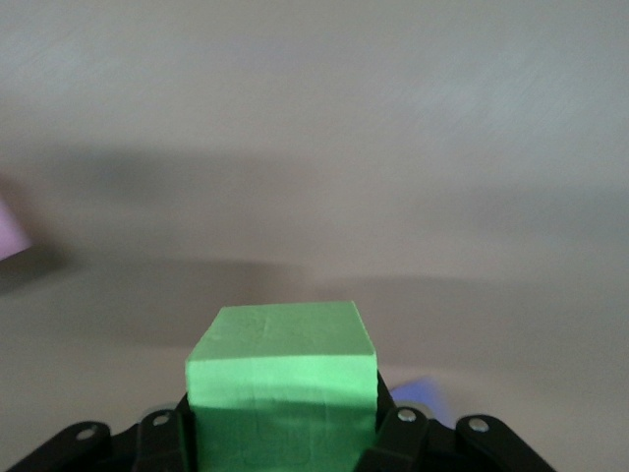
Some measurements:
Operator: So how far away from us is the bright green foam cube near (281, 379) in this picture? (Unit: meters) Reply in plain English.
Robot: In this image, the depth of the bright green foam cube near (281, 379) is roughly 0.111 meters.
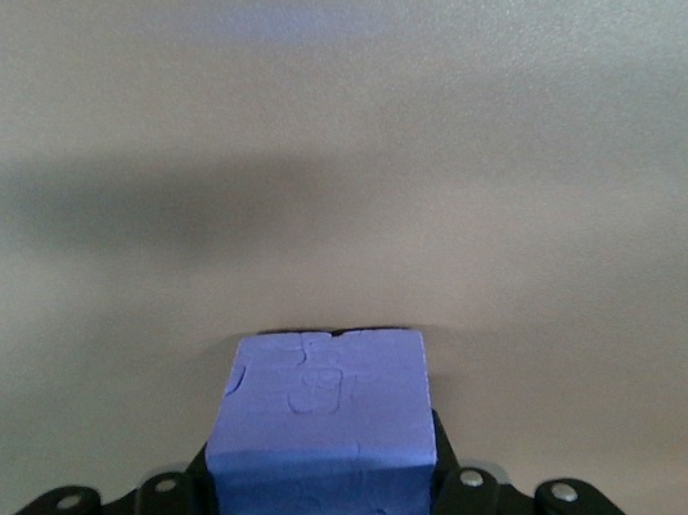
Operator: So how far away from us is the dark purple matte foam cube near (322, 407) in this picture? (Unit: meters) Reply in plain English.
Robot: In this image, the depth of the dark purple matte foam cube near (322, 407) is roughly 0.133 meters.
